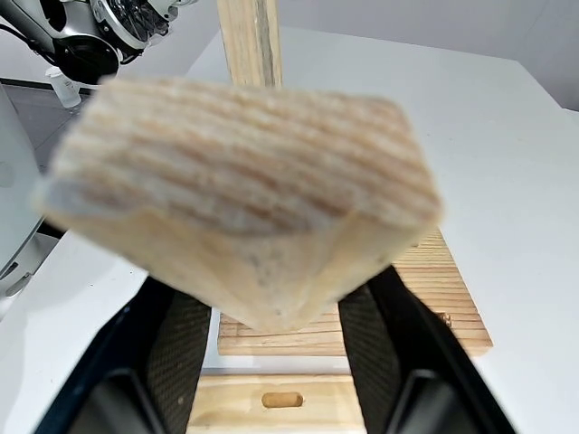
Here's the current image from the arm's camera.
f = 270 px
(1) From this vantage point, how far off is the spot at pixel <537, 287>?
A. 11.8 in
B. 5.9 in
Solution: A. 11.8 in
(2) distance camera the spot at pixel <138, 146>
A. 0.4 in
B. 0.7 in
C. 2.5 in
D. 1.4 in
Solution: C. 2.5 in
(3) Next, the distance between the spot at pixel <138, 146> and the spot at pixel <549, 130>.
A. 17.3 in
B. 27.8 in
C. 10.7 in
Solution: B. 27.8 in
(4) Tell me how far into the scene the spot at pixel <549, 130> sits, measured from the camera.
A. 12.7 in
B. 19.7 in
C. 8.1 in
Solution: B. 19.7 in
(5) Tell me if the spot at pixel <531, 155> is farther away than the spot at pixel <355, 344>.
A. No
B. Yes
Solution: B. Yes
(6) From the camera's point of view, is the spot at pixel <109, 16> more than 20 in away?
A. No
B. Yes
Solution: A. No
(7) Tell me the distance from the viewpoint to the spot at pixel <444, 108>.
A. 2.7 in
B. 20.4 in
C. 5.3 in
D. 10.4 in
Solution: B. 20.4 in
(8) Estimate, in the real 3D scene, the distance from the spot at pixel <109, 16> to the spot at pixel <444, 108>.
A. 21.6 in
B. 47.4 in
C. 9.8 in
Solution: A. 21.6 in
